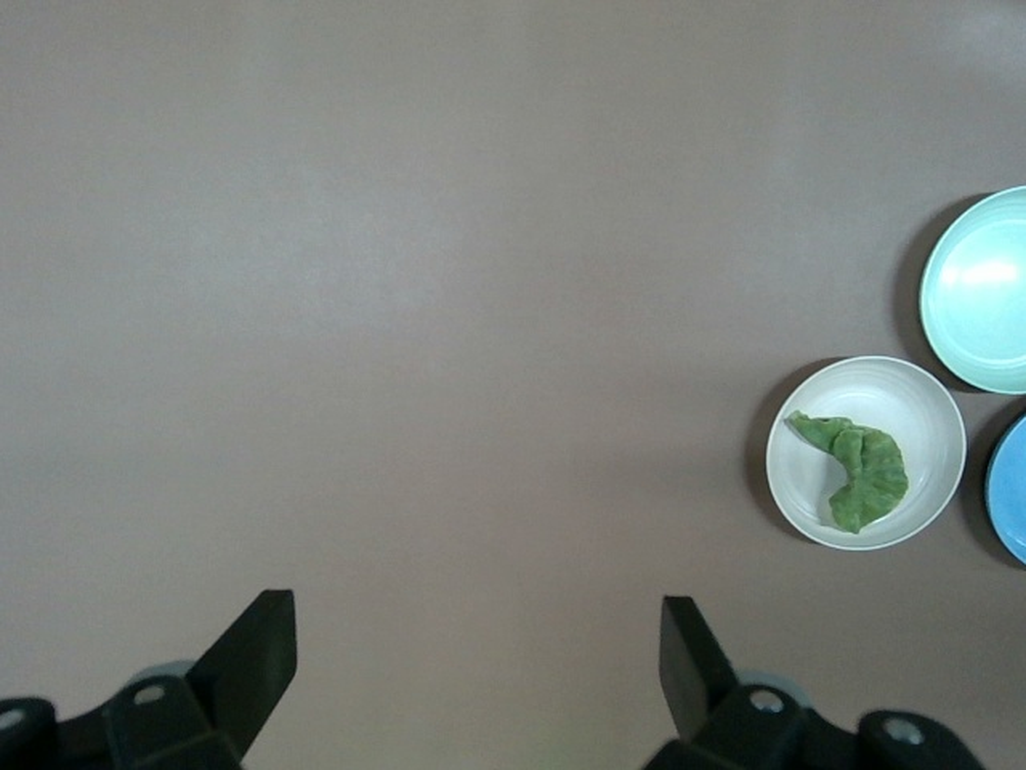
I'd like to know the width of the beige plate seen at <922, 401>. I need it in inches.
7.9 in

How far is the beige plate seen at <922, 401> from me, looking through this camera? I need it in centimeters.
61.8 cm

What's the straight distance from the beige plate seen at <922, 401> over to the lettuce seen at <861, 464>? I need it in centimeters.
8.7 cm

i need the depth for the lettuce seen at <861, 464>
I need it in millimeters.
623 mm

